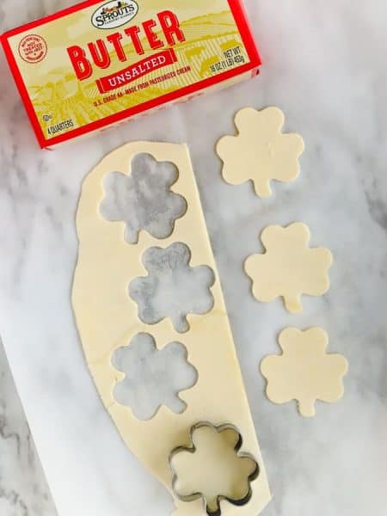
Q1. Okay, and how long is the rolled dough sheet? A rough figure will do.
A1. 27 cm.

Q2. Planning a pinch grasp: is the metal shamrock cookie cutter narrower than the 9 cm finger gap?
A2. Yes.

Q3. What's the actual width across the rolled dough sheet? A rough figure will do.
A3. 11 cm.

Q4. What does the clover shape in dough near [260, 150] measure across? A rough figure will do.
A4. 6 cm.

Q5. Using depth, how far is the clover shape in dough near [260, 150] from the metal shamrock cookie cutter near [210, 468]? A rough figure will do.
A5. 23 cm.

